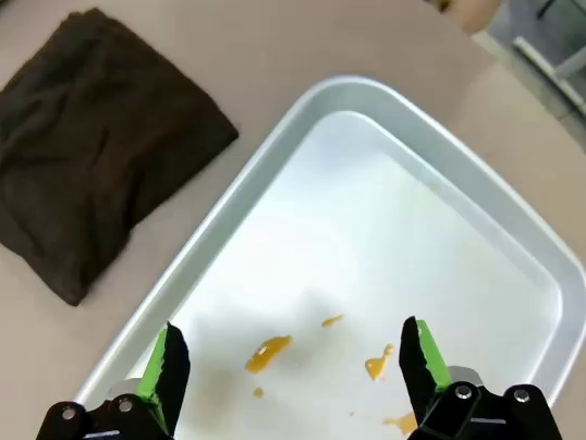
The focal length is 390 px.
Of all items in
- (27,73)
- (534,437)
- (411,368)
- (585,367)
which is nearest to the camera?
(534,437)

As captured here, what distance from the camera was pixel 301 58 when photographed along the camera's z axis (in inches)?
10.98

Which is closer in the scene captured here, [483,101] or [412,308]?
[412,308]

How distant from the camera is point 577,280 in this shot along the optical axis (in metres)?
0.28

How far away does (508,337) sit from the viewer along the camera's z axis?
0.27 m

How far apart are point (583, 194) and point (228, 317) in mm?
340

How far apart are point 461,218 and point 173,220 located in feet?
0.67

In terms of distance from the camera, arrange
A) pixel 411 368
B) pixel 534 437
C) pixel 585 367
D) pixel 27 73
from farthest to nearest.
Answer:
1. pixel 585 367
2. pixel 27 73
3. pixel 411 368
4. pixel 534 437

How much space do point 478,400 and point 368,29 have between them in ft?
0.95

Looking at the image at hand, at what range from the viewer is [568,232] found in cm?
30.1

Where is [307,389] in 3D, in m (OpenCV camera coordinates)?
(0.010, 0.109, 0.241)

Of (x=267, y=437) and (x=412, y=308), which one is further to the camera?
(x=412, y=308)

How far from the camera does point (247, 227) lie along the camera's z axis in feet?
0.82

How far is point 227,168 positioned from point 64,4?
202mm

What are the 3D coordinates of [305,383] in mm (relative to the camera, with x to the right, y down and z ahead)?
(9, 105, 241)

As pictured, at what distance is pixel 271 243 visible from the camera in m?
0.25

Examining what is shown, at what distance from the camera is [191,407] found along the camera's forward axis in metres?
0.23

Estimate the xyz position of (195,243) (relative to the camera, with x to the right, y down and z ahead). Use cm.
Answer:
(-5.5, 1.3, 21.8)

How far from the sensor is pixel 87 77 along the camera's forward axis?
0.24m

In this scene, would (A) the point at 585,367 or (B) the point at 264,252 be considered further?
(A) the point at 585,367

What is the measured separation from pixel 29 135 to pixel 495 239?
1.135ft

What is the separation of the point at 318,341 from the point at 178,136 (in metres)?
0.16

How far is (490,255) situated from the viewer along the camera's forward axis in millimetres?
279
